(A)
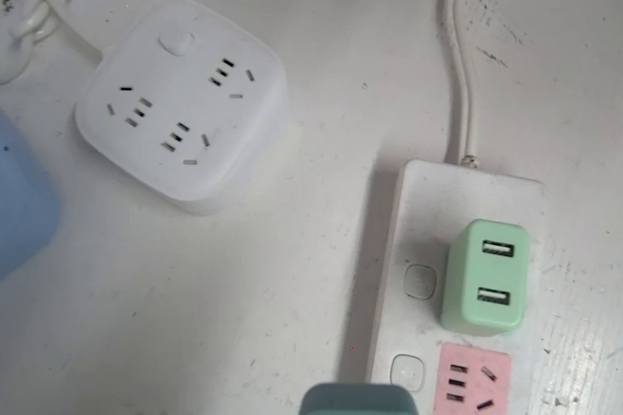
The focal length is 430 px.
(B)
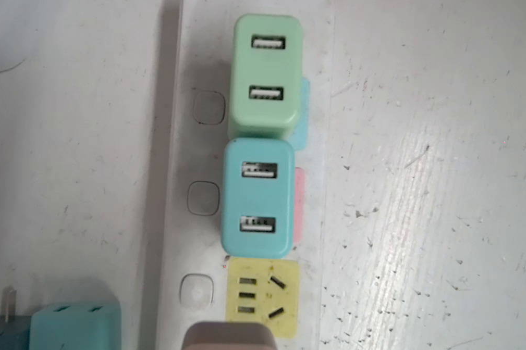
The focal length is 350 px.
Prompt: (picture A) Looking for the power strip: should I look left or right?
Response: Right

